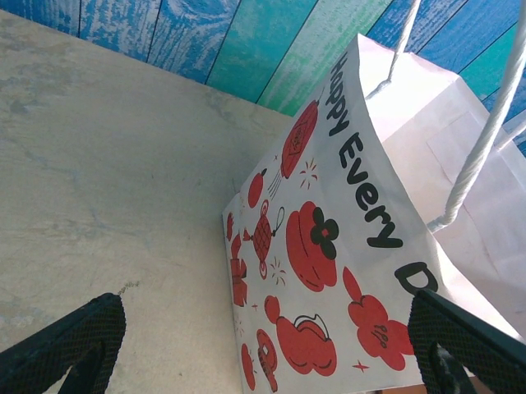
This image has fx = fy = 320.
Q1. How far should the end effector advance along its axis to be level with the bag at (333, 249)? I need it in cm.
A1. 8.0

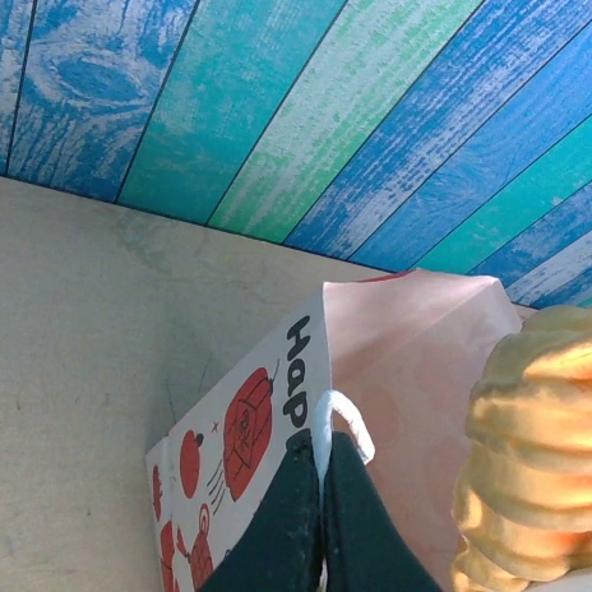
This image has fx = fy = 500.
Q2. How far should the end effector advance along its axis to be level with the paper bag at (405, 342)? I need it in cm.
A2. 17.1

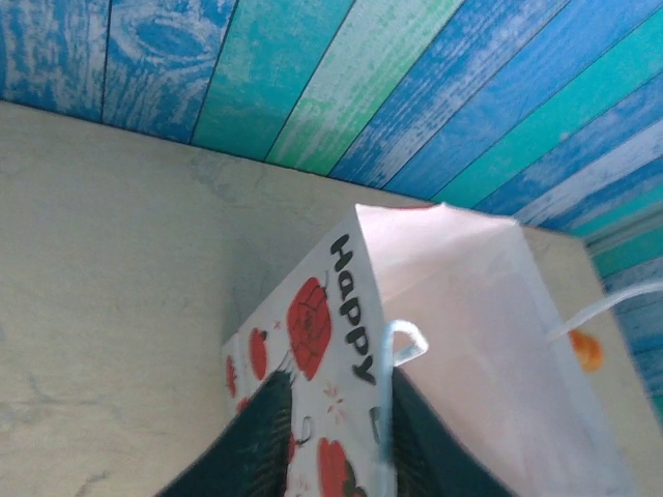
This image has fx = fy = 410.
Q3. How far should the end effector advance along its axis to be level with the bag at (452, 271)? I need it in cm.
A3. 16.7

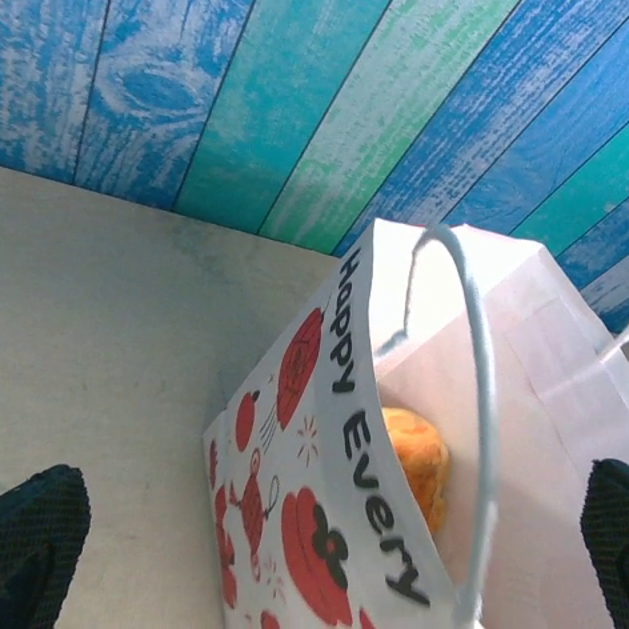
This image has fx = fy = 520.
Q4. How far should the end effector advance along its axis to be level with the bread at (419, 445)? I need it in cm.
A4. 18.0

